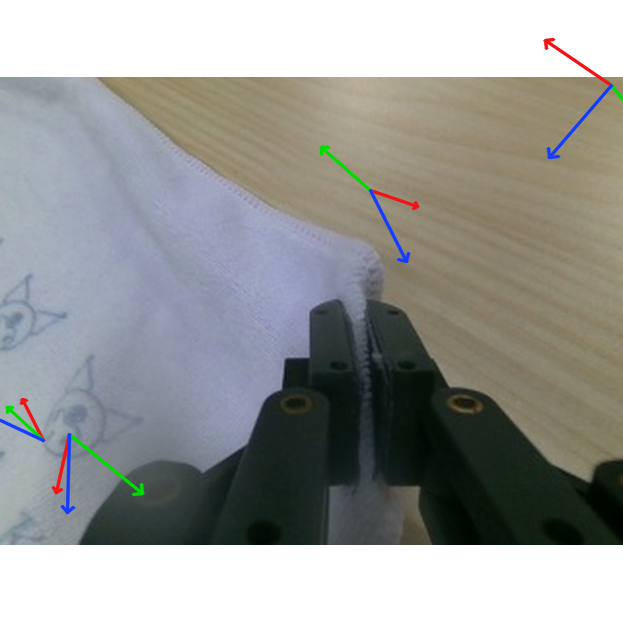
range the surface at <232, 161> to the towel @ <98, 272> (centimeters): 7
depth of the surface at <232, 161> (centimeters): 18
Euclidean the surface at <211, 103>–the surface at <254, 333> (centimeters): 13
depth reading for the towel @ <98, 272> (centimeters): 16
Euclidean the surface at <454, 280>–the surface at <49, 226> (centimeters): 16
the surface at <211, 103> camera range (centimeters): 20
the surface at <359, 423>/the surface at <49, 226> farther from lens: surface at <49, 226>
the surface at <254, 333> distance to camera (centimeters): 12
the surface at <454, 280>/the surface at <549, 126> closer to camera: surface at <454, 280>
